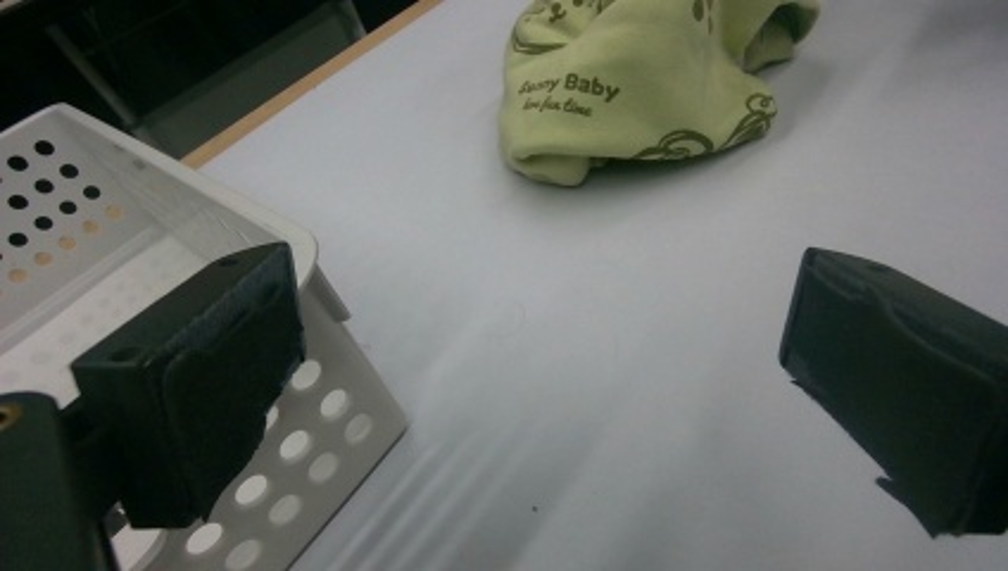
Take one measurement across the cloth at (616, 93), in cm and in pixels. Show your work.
Physical size ≈ 11.6 cm
Opposite edges: (505, 93), (771, 93)
Size in the image = 771 − 505 = 266 px
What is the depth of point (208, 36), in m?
1.56
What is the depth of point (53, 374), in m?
0.26
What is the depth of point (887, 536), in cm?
12.0
